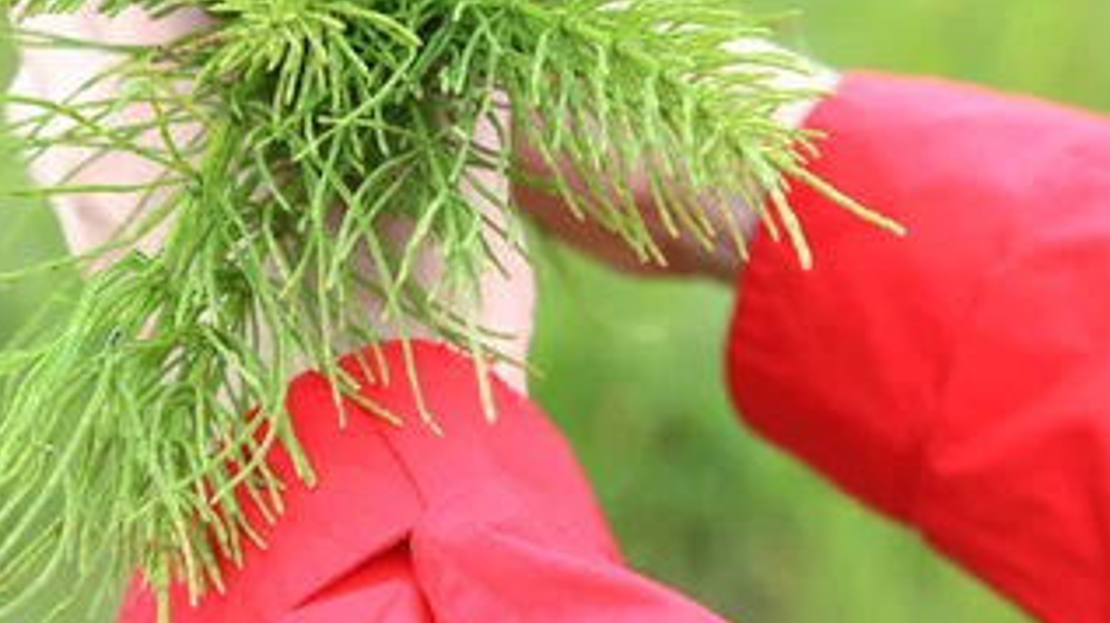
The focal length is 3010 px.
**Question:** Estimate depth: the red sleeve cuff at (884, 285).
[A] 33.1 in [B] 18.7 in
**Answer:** A

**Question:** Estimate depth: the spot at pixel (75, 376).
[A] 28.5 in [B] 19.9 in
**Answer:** A

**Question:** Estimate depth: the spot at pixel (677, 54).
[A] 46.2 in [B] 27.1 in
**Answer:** B

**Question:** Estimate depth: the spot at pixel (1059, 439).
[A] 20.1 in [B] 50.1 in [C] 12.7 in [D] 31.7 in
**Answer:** D

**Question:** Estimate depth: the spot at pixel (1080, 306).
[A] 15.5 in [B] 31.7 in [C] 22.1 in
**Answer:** B

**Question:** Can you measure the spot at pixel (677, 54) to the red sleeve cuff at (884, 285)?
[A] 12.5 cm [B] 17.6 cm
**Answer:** B

